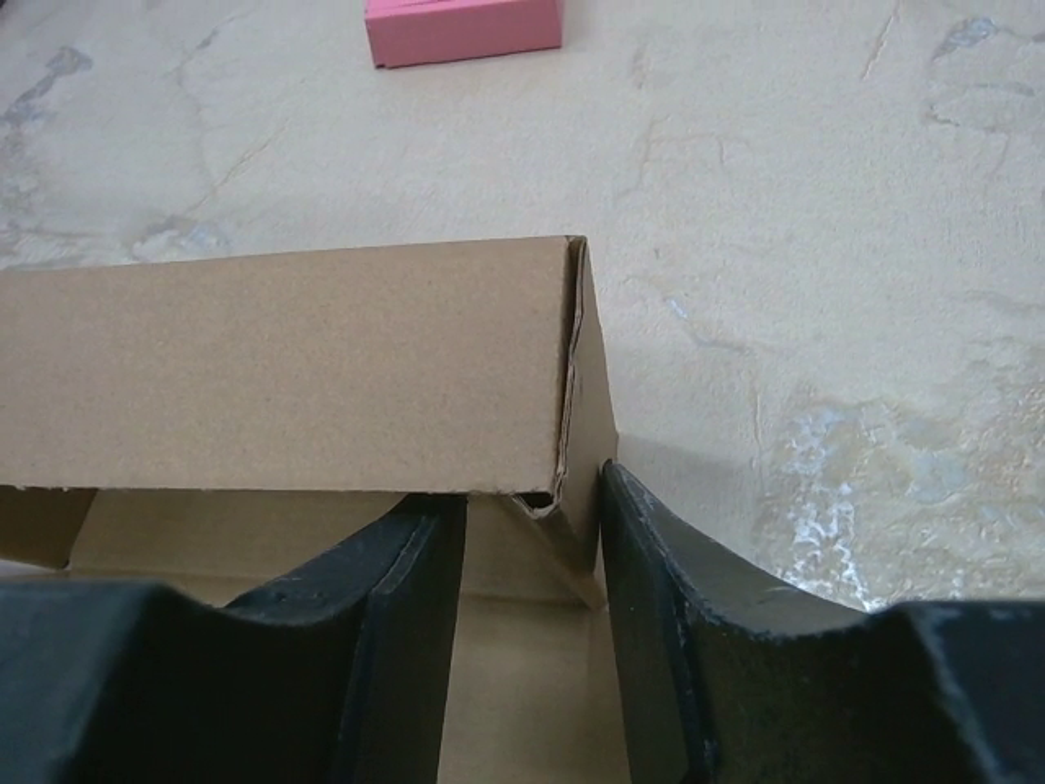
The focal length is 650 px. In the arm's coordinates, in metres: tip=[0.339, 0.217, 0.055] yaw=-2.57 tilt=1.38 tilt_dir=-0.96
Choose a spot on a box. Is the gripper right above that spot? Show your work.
Box: at (412, 31)
Going straight down, the gripper lands at: (529, 479)
Offset right in the picture: about -0.054 m
Offset up in the picture: about 0.210 m
Picture right, in the arm's axes = (cos(yaw), sin(yaw)) = (cos(-2.57), sin(-2.57)) = (-0.841, -0.541)
Picture up, in the arm's axes = (-sin(yaw), cos(yaw)) = (0.541, -0.841)
Move = offset right * picture right + offset up * picture up = -0.054 * (-0.841, -0.541) + 0.210 * (0.541, -0.841) = (0.159, -0.147) m
Goal = tip + move = (0.339, 0.217) + (0.159, -0.147) = (0.498, 0.070) m
Length of the move = sqrt(0.159^2 + (-0.147)^2) = 0.217 m
Lined up (within 0.02 m)? 0.217 >= 0.02, so no
